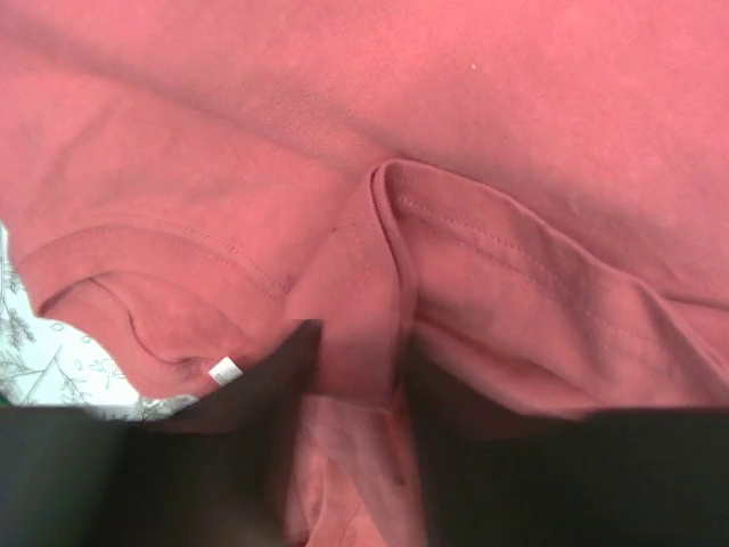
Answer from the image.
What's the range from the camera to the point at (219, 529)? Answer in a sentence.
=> Measured from the camera, the point at (219, 529) is 2.1in away.
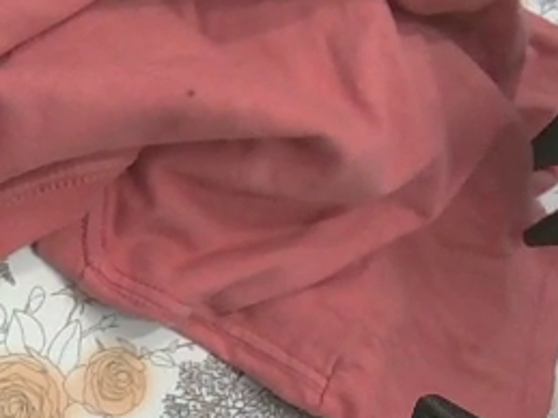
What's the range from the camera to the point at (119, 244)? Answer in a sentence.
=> Measured from the camera, the point at (119, 244) is 12.2in away.
